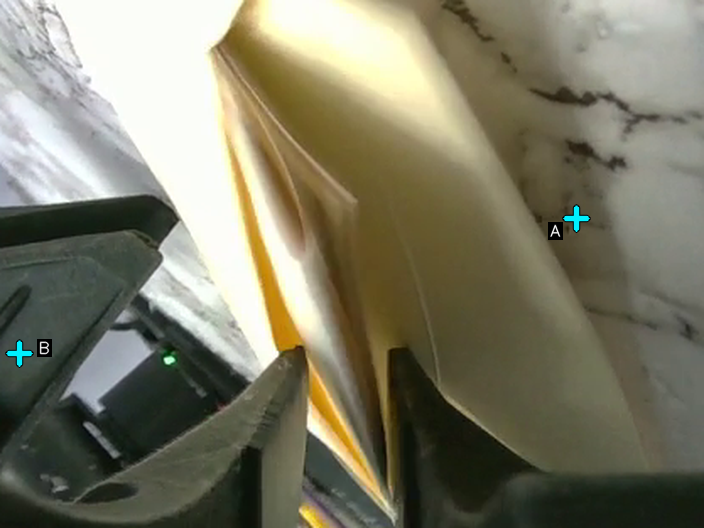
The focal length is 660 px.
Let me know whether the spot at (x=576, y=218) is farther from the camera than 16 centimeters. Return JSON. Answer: {"value": false}
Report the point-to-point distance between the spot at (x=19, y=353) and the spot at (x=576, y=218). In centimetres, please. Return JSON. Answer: {"value_cm": 15.9}
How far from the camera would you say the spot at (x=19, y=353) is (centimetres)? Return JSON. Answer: {"value_cm": 18.1}
